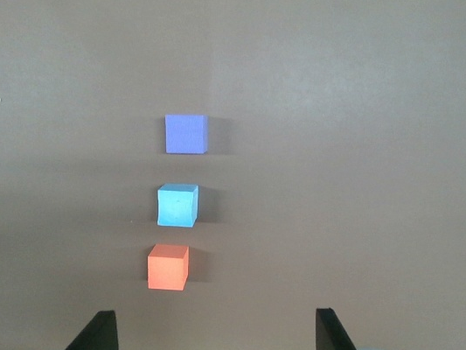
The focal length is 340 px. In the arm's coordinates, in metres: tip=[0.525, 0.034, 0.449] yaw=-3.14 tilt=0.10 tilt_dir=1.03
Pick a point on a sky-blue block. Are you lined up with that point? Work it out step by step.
Sky-blue block: pixel (177, 199)
Spot straight below the gripper: (243, 175)
Error right in the picture ≈ -0.106 m
Error up in the picture ≈ -0.030 m
Picture right, in the arm's axes = (cos(yaw), sin(yaw)) = (cos(-3.14), sin(-3.14)) = (-1.000, -0.002)
Picture up, in the arm's axes = (-sin(yaw), cos(yaw)) = (0.002, -1.000)
Move = error right × picture right + error up × picture up = -0.106 × (-1.000, -0.002) + (-0.030) × (0.002, -1.000) = (0.106, 0.030) m
New position = tip + move = (0.525, 0.034) + (0.106, 0.030) = (0.631, 0.064) m
Length of the move = √(0.106² + 0.030²) = 0.110 m
Lined up (within 0.02 m)? 0.110 ≥ 0.02, so no
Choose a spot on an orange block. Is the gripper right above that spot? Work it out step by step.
Orange block: pixel (168, 260)
Spot straight below the gripper: (243, 175)
Error right in the picture ≈ -0.129 m
Error up in the picture ≈ -0.140 m
Picture right, in the arm's axes = (cos(yaw), sin(yaw)) = (cos(-3.14), sin(-3.14)) = (-1.000, -0.002)
Picture up, in the arm's axes = (-sin(yaw), cos(yaw)) = (0.002, -1.000)
Move = error right × picture right + error up × picture up = -0.129 × (-1.000, -0.002) + (-0.140) × (0.002, -1.000) = (0.129, 0.140) m
New position = tip + move = (0.525, 0.034) + (0.129, 0.140) = (0.654, 0.174) m
Length of the move = √(0.129² + 0.140²) = 0.190 m
Lined up (within 0.02 m)? 0.190 ≥ 0.02, so no
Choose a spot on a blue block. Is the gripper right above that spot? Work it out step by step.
Blue block: pixel (185, 129)
Spot straight below the gripper: (243, 175)
Error right in the picture ≈ -0.088 m
Error up in the picture ≈ 0.081 m
Picture right, in the arm's axes = (cos(yaw), sin(yaw)) = (cos(-3.14), sin(-3.14)) = (-1.000, -0.002)
Picture up, in the arm's axes = (-sin(yaw), cos(yaw)) = (0.002, -1.000)
Move = error right × picture right + error up × picture up = -0.088 × (-1.000, -0.002) + 0.081 × (0.002, -1.000) = (0.088, -0.081) m
New position = tip + move = (0.525, 0.034) + (0.088, -0.081) = (0.613, -0.047) m
Length of the move = √(0.088² + (-0.081)²) = 0.120 m
Lined up (within 0.02 m)? 0.120 ≥ 0.02, so no
